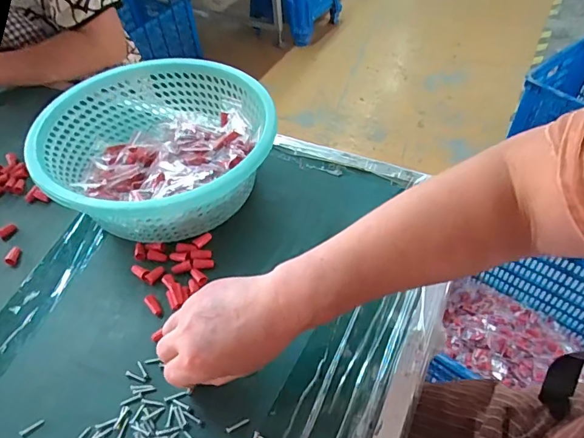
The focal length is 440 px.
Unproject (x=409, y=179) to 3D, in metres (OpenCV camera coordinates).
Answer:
(0.149, -0.051, 0.553)

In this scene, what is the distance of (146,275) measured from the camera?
1.580ft

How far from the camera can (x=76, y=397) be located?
0.41 metres

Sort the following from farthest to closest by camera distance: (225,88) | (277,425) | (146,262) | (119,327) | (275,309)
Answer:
(225,88) → (146,262) → (119,327) → (277,425) → (275,309)

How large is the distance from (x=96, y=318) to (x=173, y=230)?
0.12 meters

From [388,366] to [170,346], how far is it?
0.646 ft

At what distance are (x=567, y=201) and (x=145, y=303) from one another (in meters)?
0.39

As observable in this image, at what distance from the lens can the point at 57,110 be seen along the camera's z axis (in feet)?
1.74

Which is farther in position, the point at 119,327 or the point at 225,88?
the point at 225,88

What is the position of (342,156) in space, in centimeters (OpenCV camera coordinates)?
(6.8, -8.5, 58.7)

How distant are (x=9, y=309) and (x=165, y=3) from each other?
203.2 cm

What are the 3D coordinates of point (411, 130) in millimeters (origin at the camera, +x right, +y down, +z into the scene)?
(489, -363, 1775)

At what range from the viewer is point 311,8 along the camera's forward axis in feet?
7.42

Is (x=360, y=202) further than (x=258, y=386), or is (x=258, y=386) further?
(x=360, y=202)

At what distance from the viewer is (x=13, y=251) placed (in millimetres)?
526

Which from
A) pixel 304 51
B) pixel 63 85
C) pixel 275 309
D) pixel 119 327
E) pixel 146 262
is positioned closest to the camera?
pixel 275 309

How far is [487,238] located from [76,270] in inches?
17.40

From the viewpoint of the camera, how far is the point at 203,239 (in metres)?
0.51

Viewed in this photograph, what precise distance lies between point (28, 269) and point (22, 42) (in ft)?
1.74

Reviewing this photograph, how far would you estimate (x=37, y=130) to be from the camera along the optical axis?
1.627 ft

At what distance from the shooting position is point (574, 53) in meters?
1.55

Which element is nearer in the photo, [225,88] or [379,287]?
[379,287]

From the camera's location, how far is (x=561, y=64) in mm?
1557
